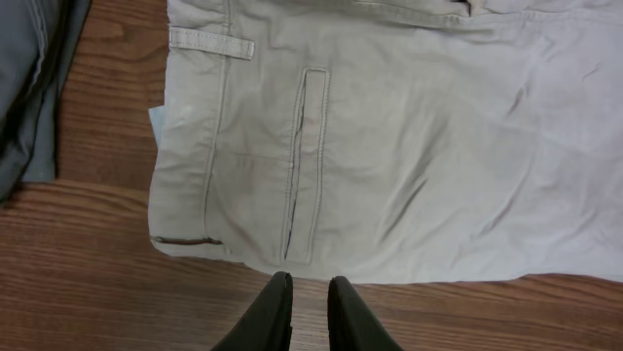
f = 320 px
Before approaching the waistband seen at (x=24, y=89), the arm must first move eighteen centimetres left and three centimetres up.
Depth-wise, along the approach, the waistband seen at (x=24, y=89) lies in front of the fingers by thirteen centimetres.
